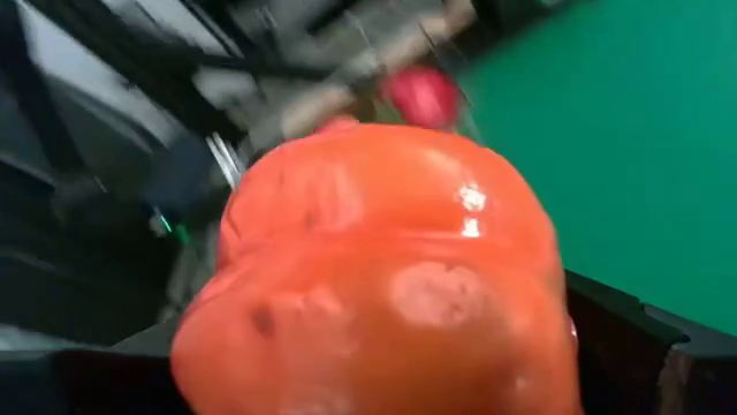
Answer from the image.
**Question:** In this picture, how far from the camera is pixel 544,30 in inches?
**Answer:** 17.3

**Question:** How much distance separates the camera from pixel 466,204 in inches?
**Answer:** 2.8

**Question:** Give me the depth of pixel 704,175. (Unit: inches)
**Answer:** 10.1

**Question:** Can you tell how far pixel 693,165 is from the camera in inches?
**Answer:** 10.4

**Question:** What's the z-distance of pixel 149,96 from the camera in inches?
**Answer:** 15.5

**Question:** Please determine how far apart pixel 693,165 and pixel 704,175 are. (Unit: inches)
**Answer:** 0.4

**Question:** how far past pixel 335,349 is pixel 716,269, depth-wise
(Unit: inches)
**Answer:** 6.6

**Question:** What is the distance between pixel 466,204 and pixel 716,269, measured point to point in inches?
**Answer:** 9.7

